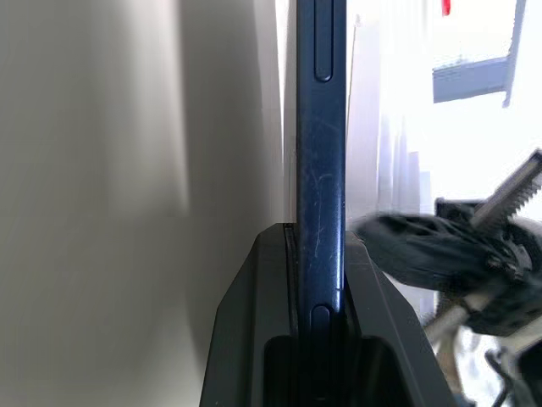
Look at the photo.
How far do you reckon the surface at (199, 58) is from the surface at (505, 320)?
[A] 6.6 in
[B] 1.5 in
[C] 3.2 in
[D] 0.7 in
[A] 6.6 in
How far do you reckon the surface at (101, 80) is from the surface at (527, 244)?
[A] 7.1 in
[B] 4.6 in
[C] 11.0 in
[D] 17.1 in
[A] 7.1 in
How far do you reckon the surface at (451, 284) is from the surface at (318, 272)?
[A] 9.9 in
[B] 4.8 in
[B] 4.8 in
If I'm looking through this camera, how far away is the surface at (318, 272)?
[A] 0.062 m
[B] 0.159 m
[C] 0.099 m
[A] 0.062 m
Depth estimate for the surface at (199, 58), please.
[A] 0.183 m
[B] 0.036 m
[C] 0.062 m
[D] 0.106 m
[D] 0.106 m
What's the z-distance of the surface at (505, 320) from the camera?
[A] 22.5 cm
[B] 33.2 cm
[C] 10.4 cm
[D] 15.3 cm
[D] 15.3 cm
